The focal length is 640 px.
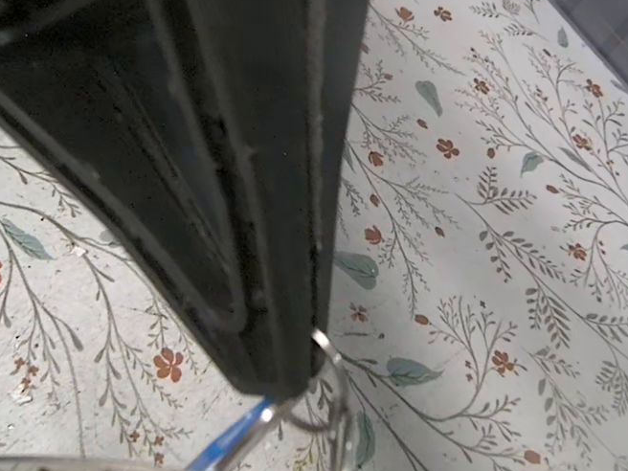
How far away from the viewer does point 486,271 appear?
392 mm

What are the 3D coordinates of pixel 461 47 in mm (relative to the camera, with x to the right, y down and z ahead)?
(118, -142, 504)

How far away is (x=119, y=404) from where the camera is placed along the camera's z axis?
27.9 cm

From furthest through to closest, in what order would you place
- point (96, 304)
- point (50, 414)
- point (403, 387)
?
point (403, 387) > point (96, 304) > point (50, 414)

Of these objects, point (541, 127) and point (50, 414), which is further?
point (541, 127)

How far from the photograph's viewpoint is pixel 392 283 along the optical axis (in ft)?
1.189

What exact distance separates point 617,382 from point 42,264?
322 millimetres

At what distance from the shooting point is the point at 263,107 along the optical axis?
0.254ft

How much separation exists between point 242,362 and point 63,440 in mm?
192

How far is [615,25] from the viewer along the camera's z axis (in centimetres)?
59.8

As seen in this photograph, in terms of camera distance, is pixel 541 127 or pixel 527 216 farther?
pixel 541 127

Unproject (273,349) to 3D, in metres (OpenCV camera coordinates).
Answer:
(-0.006, 0.016, 0.099)

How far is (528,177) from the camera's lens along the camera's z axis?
1.480 feet

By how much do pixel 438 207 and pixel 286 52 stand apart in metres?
0.337

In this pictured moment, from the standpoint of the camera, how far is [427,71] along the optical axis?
0.472 meters

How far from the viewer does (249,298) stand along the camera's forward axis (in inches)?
3.75

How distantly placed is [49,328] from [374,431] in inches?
6.04

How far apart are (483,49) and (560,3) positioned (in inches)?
7.25

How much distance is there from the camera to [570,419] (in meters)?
0.358

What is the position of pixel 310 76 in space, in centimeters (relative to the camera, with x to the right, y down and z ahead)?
(0.0, -2.0, 8.5)

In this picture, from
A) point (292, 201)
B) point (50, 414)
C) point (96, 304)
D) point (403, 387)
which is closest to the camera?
point (292, 201)
